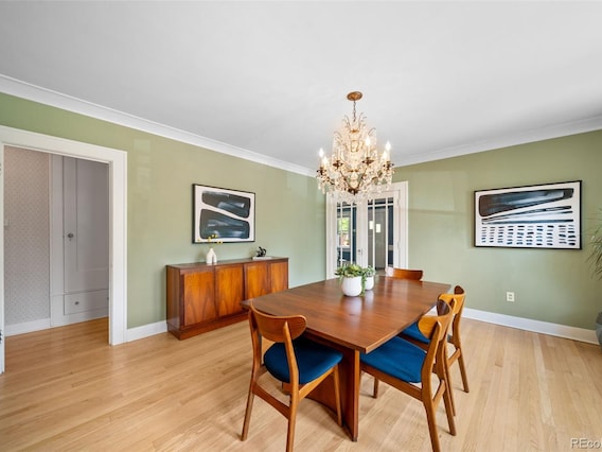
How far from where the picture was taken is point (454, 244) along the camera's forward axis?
147 inches

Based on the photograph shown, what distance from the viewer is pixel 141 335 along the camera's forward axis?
112 inches

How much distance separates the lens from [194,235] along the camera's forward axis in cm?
328

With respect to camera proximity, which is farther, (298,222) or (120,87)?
(298,222)

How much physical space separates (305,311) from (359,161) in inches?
52.4

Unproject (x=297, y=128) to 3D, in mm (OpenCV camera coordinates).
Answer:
(-47, -1160, 3029)

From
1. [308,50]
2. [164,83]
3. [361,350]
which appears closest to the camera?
[361,350]

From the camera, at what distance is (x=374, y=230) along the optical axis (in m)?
4.48

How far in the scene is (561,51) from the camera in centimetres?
174

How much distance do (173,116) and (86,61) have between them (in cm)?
89

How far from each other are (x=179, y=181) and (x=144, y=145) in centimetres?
53

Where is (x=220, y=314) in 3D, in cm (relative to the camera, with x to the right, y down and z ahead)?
(-98, 108, 310)

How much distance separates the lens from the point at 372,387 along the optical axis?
78.9 inches

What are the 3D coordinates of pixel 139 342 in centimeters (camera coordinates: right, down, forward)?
(-176, 126, 275)

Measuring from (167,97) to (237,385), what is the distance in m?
2.59

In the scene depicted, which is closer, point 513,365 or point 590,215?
point 513,365

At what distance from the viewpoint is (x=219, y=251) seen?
356 centimetres

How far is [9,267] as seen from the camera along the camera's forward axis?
9.74 ft

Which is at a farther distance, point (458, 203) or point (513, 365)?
point (458, 203)

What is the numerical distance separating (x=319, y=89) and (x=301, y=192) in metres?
2.65

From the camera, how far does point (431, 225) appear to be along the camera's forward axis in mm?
3904

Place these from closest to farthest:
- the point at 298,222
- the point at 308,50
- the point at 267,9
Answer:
the point at 267,9 < the point at 308,50 < the point at 298,222

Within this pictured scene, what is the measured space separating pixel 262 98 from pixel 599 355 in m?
4.09
